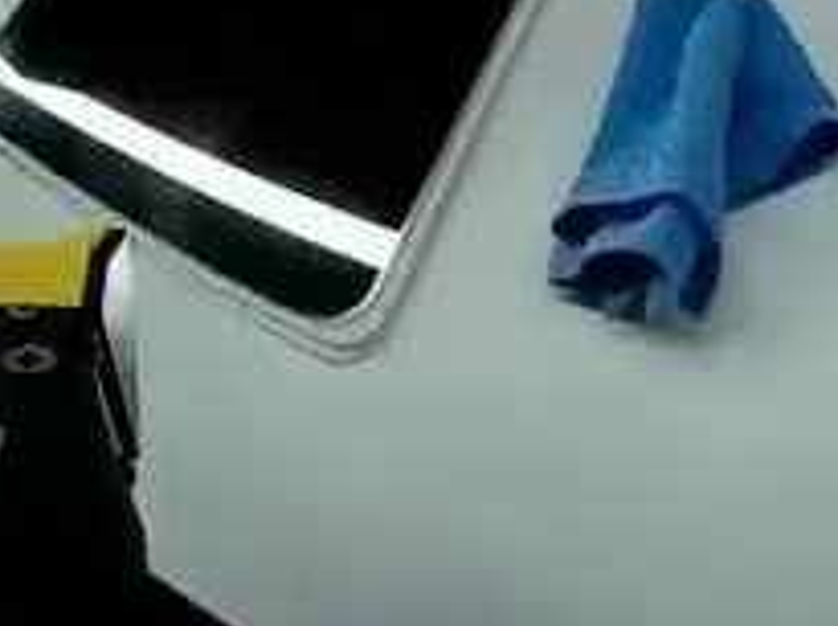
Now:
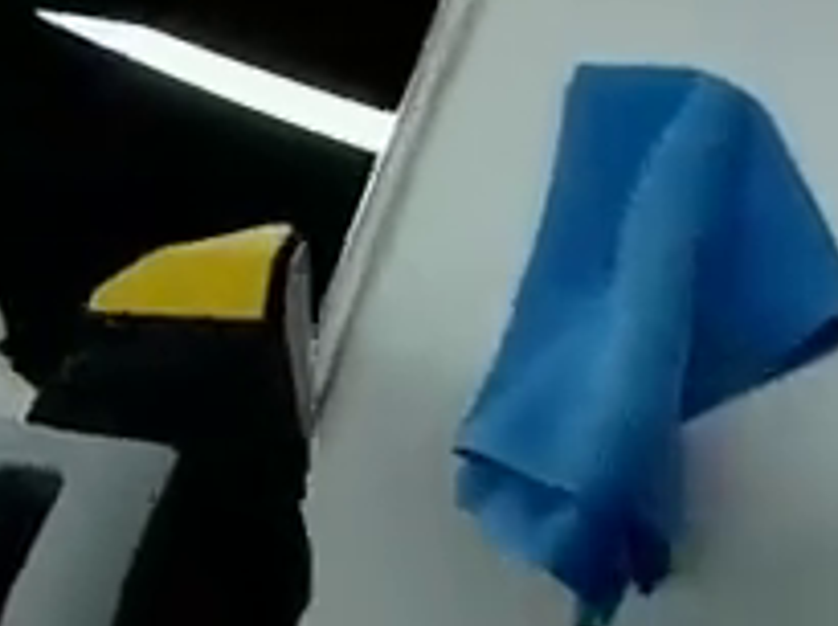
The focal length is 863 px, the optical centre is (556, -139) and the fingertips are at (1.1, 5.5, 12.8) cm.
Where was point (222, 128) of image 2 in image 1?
[353, 51]
